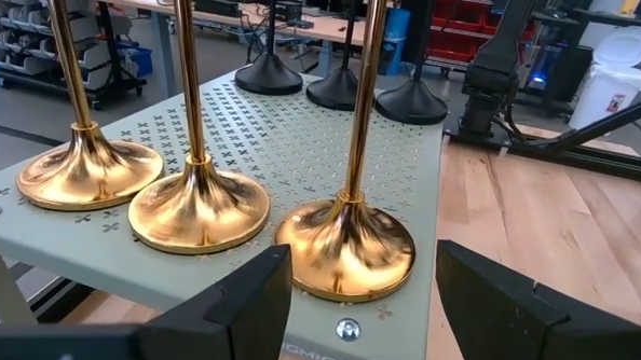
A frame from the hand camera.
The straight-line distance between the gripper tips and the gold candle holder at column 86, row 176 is 149 mm.
